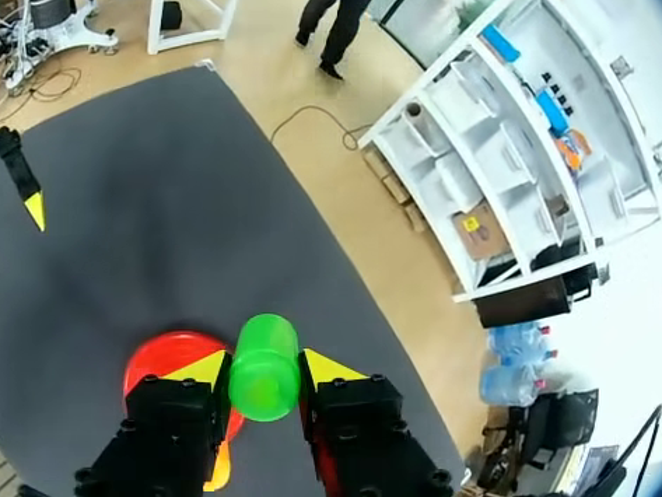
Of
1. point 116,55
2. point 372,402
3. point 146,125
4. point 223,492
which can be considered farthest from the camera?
point 116,55

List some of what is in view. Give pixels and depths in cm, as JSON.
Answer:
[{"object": "green cylinder", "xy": [266, 366], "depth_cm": 8.9}]

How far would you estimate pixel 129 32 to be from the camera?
3.894 feet

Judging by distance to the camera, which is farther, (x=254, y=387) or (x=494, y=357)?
(x=494, y=357)

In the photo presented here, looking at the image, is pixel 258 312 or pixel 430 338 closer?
pixel 258 312

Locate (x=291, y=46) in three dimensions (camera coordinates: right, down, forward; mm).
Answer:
(-213, -1446, 1757)

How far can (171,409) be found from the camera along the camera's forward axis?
60mm

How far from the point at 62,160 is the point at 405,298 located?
1537 millimetres

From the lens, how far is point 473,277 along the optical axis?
5.115 feet

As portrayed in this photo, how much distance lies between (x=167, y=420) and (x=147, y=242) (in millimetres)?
372

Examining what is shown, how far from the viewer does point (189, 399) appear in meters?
0.06

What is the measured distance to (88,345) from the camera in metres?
0.28

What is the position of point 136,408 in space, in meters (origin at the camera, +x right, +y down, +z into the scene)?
(-0.049, 0.043, 0.057)

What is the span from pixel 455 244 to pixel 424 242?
8.65 inches

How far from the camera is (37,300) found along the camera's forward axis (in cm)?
24.8

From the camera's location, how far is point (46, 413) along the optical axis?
0.21 metres

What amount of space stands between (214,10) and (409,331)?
7.651 ft

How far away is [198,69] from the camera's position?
479 mm
